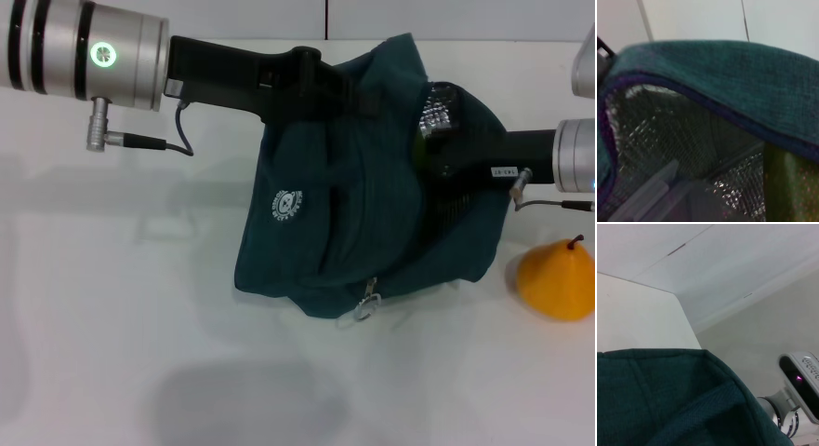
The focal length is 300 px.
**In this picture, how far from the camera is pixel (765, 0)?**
0.47 meters

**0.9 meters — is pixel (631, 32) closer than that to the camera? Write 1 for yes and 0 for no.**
0

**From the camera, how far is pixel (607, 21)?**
1.38 meters

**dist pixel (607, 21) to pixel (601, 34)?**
0.07 meters

